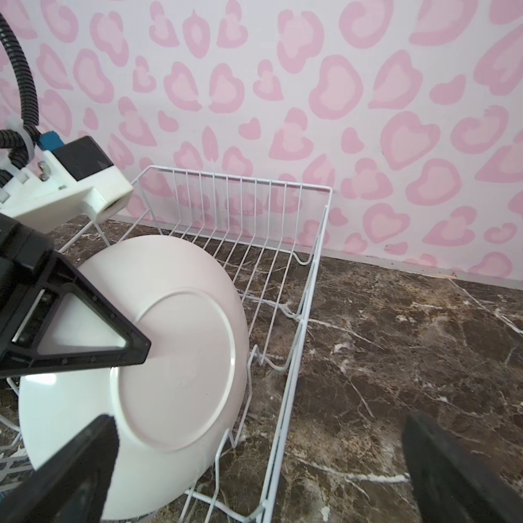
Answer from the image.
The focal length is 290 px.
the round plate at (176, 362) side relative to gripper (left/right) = left
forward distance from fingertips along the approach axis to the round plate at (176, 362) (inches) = 4.2
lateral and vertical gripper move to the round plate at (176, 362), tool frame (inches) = left 2.5, down 3.0
